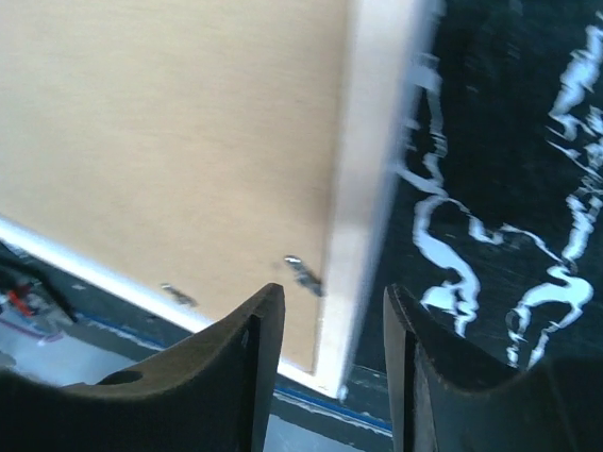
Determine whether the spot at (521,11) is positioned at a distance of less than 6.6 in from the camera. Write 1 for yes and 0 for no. 1
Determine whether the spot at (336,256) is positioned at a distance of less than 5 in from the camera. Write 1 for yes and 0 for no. 0
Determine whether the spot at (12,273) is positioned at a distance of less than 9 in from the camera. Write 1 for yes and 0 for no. 0
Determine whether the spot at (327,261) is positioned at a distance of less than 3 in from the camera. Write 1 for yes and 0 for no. 0
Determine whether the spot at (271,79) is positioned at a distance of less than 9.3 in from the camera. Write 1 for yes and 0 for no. 1
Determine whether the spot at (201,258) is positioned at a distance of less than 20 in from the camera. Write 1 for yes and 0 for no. 1
